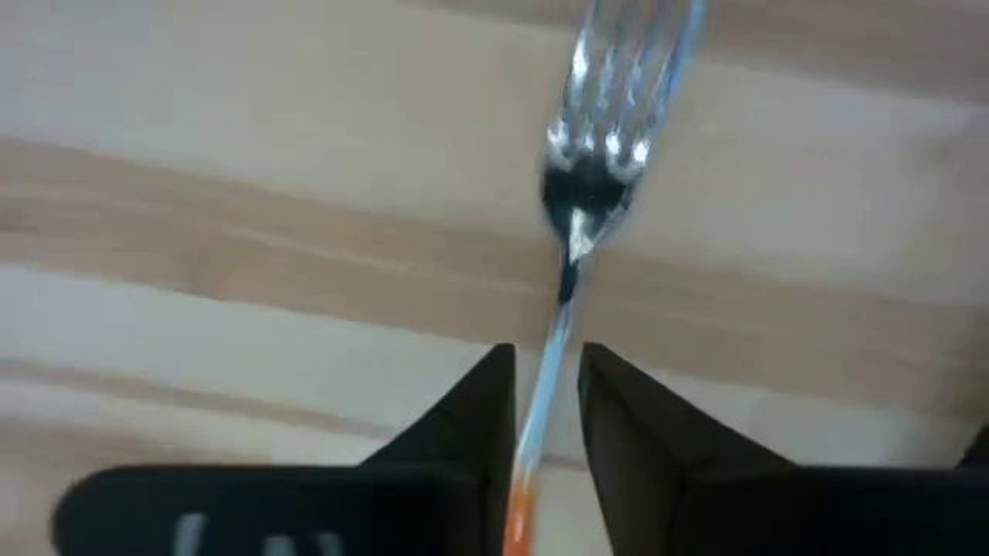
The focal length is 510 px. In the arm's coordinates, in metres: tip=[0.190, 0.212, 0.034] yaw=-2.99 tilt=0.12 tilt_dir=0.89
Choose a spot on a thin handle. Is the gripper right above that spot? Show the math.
Thin handle: pixel (540, 393)
Going straight down, the gripper lands at: (548, 291)
Offset right in the picture ≈ -0.001 m
Offset up in the picture ≈ -0.034 m
Picture right, in the arm's axes = (cos(yaw), sin(yaw)) = (cos(-2.99), sin(-2.99)) = (-0.989, -0.151)
Picture up, in the arm's axes = (-sin(yaw), cos(yaw)) = (0.151, -0.989)
Move = offset right · picture right + offset up · picture up = -0.001 · (-0.989, -0.151) + (-0.034) · (0.151, -0.989) = (-0.004, 0.034) m
Target = tip + move = (0.190, 0.212) + (-0.004, 0.034) = (0.186, 0.246) m
Length of the move = √((-0.004)² + 0.034²) = 0.034 m
Lined up (within 0.02 m)? 0.034 ≥ 0.02, so no
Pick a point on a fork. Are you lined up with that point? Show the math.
Fork: pixel (595, 139)
Going straight down, the gripper lands at: (548, 291)
Offset right in the picture ≈ 0.010 m
Offset up in the picture ≈ 0.042 m
Picture right, in the arm's axes = (cos(yaw), sin(yaw)) = (cos(-2.99), sin(-2.99)) = (-0.989, -0.151)
Picture up, in the arm's axes = (-sin(yaw), cos(yaw)) = (0.151, -0.989)
Move = offset right · picture right + offset up · picture up = 0.010 · (-0.989, -0.151) + 0.042 · (0.151, -0.989) = (-0.004, -0.043) m
Target = tip + move = (0.190, 0.212) + (-0.004, -0.043) = (0.186, 0.169) m
Length of the move = √((-0.004)² + (-0.043)²) = 0.043 m
Lined up (within 0.02 m)? 0.043 ≥ 0.02, so no
